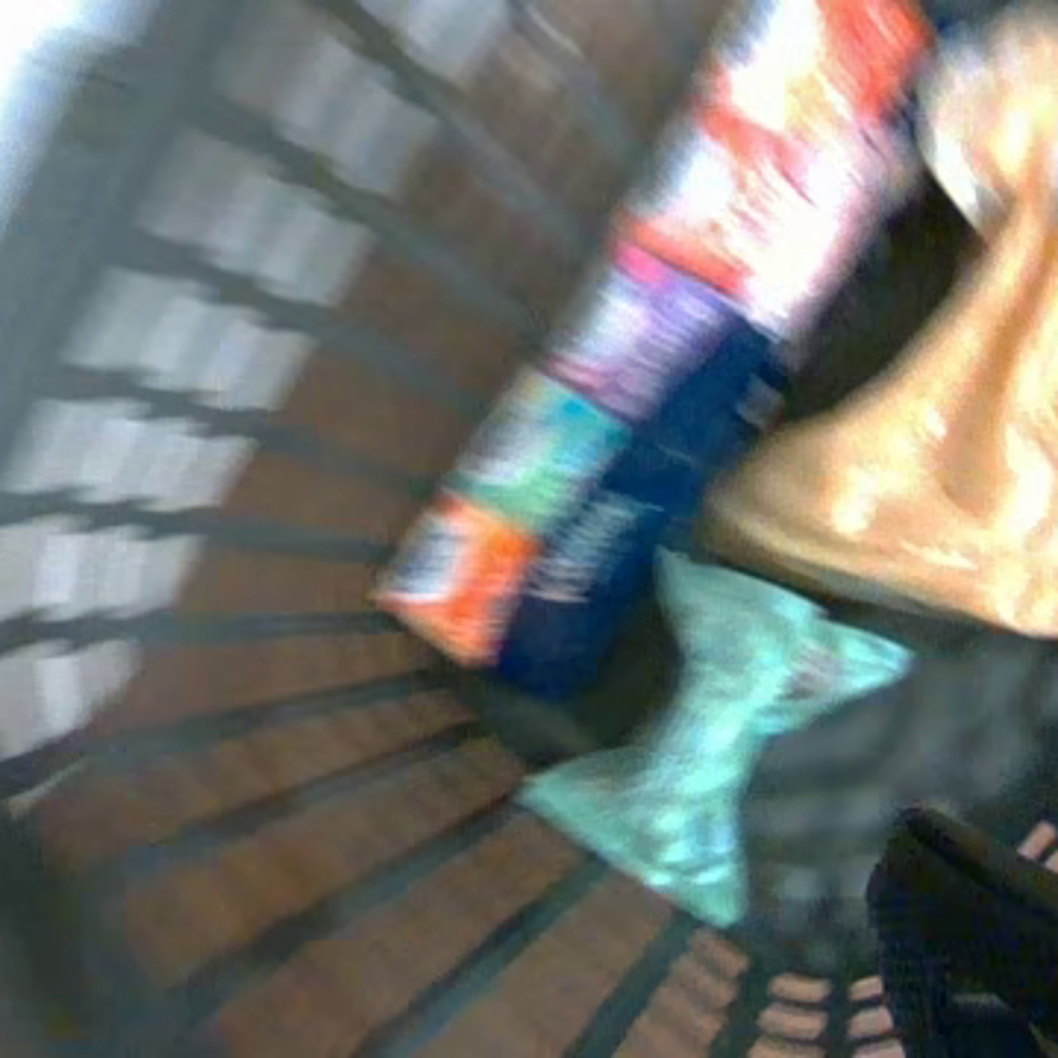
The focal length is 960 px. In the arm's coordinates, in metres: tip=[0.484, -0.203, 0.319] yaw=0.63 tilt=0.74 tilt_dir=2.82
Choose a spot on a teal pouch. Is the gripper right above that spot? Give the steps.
Teal pouch: pixel (718, 733)
Spot straight below the gripper: (787, 714)
Gap right in the picture ~ -0.024 m
Gap up in the picture ~ -0.007 m
Picture right, in the arm's axes = (cos(yaw), sin(yaw)) = (cos(0.63), sin(0.63)) = (0.808, 0.589)
Picture up, in the arm's axes = (-sin(yaw), cos(yaw)) = (-0.589, 0.808)
Move = gap right * picture right + gap up * picture up = -0.024 * (0.808, 0.589) + (-0.007) * (-0.589, 0.808) = (-0.015, -0.020) m
Target = tip + move = (0.484, -0.203) + (-0.015, -0.020) = (0.469, -0.223) m
Length of the move = sqrt((-0.015)**2 + (-0.020)**2) = 0.025 m
Lined up (within 0.02 m)? 0.025 >= 0.02, so no
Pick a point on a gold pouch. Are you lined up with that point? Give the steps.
Gold pouch: pixel (997, 468)
Spot straight below the gripper: (787, 714)
Gap right in the picture ~ 0.069 m
Gap up in the picture ~ 0.079 m
Picture right, in the arm's axes = (cos(yaw), sin(yaw)) = (cos(0.63), sin(0.63)) = (0.808, 0.589)
Picture up, in the arm's axes = (-sin(yaw), cos(yaw)) = (-0.589, 0.808)
Move = gap right * picture right + gap up * picture up = 0.069 * (0.808, 0.589) + 0.079 * (-0.589, 0.808) = (0.009, 0.104) m
Target = tip + move = (0.484, -0.203) + (0.009, 0.104) = (0.493, -0.099) m
Length of the move = sqrt(0.009**2 + 0.104**2) = 0.104 m
Lined up (within 0.02 m)? 0.104 >= 0.02, so no
